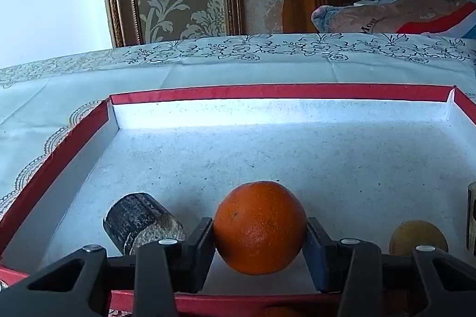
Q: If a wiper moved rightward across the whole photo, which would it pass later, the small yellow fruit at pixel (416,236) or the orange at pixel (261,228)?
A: the small yellow fruit
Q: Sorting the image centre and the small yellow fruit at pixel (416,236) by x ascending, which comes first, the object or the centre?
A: the centre
